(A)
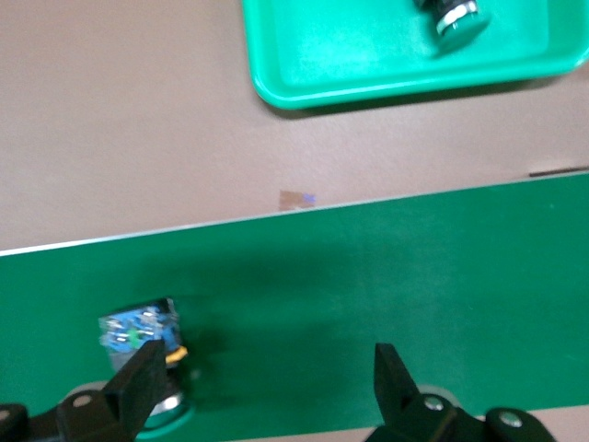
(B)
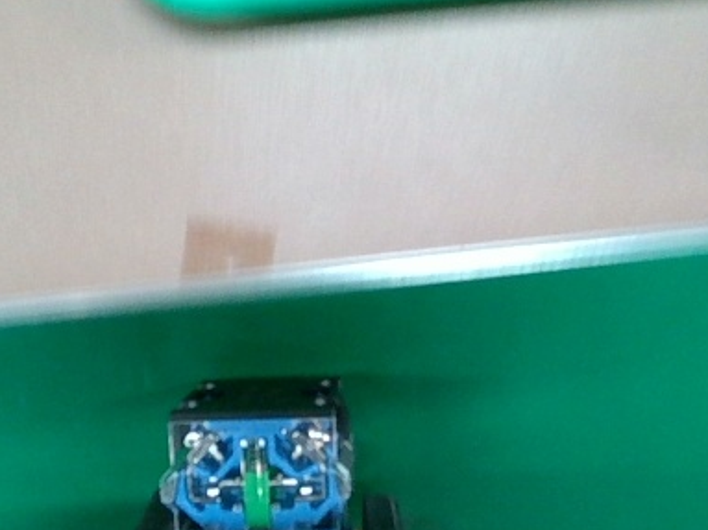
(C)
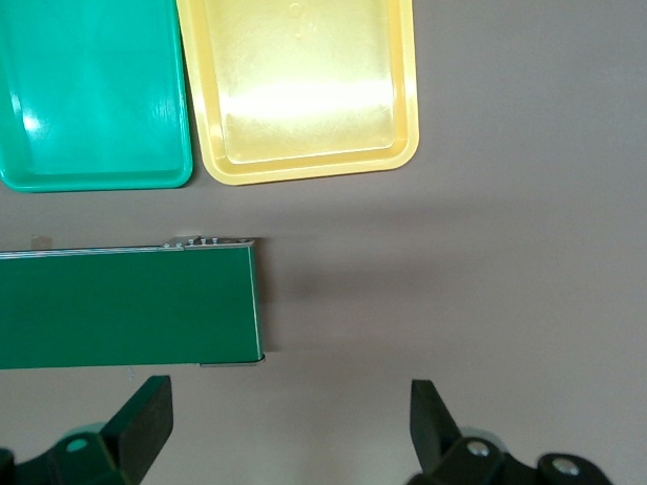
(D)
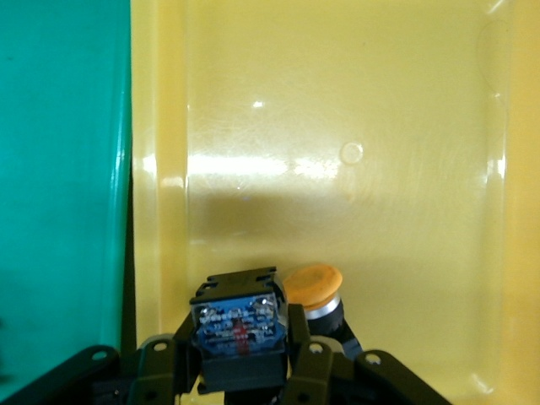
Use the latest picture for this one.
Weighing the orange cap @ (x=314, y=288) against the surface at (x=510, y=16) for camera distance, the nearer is the orange cap @ (x=314, y=288).
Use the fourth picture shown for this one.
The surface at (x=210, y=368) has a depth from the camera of five inches.
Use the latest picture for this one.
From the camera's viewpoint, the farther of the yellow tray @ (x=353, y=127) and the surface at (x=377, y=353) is the yellow tray @ (x=353, y=127).
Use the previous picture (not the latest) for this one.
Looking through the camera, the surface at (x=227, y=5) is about nineteen inches away.
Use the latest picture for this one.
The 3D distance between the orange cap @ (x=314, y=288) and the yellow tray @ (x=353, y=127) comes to four inches.
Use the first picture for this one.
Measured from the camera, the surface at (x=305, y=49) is eleven inches away.
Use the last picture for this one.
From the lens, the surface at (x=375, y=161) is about nine inches away.
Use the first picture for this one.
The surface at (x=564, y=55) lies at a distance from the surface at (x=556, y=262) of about six inches.
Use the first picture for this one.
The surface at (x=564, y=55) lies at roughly ten inches from the camera.
